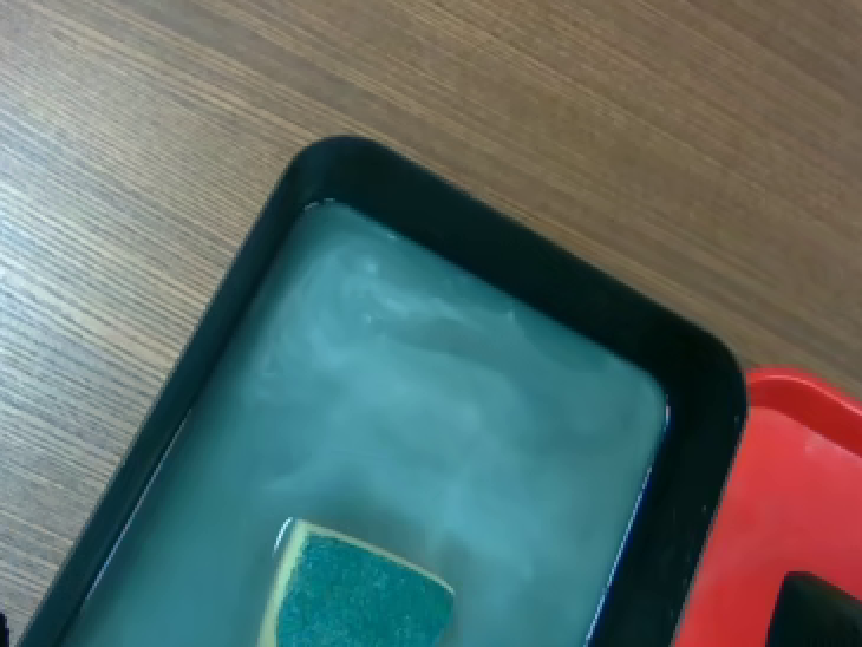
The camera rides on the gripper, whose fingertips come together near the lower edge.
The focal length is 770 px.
**Question:** How far is the black tray at pixel 348,171 from where the fingertips are?
[A] 6.1 cm
[B] 11.1 cm
[C] 20.5 cm
**Answer:** [C]

**Question:** How far is the green sponge from where the fingertips are?
[A] 15.5 cm
[B] 7.2 cm
**Answer:** [A]

**Question:** How far is the red tray at pixel 856,506 from where the fingertips are?
[A] 61.2 cm
[B] 30.8 cm
**Answer:** [B]

